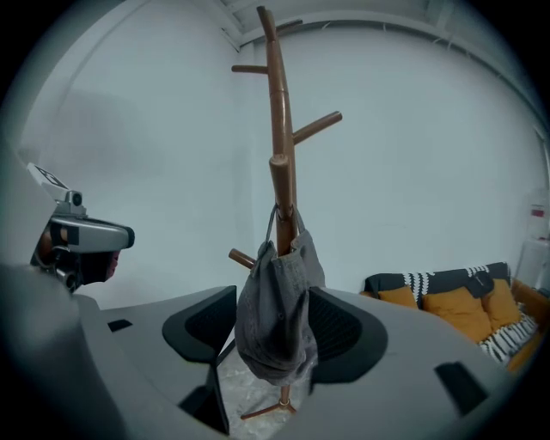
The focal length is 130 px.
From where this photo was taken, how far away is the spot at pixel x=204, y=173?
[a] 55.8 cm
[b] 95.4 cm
[a]
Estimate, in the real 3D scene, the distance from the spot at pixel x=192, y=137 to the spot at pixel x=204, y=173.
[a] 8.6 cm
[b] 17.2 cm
[b]
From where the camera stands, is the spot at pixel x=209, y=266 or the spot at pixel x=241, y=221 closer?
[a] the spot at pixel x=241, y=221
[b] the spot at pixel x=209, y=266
[b]
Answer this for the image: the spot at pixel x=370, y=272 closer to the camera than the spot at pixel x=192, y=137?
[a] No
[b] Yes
[a]
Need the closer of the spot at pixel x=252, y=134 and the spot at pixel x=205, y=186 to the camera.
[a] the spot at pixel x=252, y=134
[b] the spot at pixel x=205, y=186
[b]
